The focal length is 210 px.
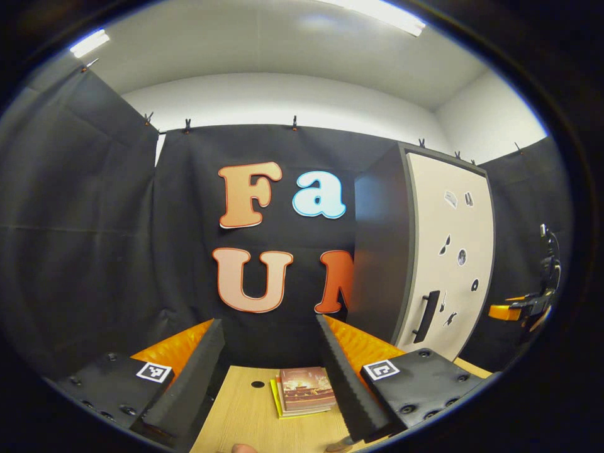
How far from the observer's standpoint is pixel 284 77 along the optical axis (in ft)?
3.055

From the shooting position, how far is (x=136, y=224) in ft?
1.926

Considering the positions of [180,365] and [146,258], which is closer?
[180,365]

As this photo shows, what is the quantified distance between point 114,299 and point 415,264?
0.871 meters

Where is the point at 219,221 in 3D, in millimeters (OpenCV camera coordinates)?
(-344, -27, 796)

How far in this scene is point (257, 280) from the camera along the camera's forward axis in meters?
0.795

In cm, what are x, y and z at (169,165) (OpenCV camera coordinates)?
(-60.3, -33.2, 74.8)

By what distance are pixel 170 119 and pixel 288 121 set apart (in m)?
0.643

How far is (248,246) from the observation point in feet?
2.648

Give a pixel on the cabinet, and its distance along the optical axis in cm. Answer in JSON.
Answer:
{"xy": [422, 251], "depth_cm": 37.2}

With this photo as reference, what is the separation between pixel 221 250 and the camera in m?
0.783

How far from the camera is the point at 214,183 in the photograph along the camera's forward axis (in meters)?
0.803

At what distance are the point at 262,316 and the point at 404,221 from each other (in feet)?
2.302

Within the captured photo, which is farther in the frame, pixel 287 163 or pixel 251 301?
pixel 287 163

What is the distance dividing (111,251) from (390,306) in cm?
84.9

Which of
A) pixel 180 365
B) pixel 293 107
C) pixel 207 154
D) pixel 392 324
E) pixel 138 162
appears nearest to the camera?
pixel 180 365

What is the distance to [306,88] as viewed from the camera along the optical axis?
3.145 ft

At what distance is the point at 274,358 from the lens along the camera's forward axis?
2.526ft

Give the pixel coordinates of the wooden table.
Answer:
(242, 421)
